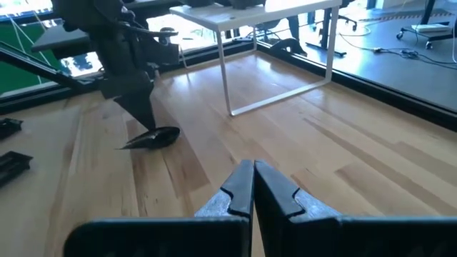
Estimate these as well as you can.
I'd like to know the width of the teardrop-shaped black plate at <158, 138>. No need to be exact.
3 centimetres.

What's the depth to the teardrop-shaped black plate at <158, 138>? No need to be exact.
36 centimetres.

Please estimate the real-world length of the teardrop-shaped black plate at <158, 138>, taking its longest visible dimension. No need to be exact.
9 centimetres.

